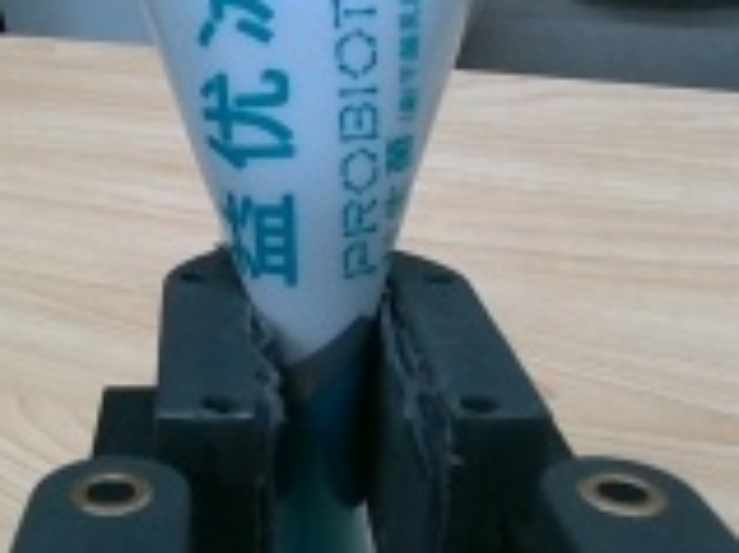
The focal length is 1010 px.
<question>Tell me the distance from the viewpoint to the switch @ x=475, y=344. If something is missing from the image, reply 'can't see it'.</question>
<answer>can't see it</answer>
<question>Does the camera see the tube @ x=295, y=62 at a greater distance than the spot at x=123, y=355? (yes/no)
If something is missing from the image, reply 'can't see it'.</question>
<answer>no</answer>
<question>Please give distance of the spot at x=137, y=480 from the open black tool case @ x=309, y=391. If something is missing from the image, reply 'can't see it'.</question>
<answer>can't see it</answer>
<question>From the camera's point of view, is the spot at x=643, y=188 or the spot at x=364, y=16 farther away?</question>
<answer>The spot at x=643, y=188 is further.</answer>
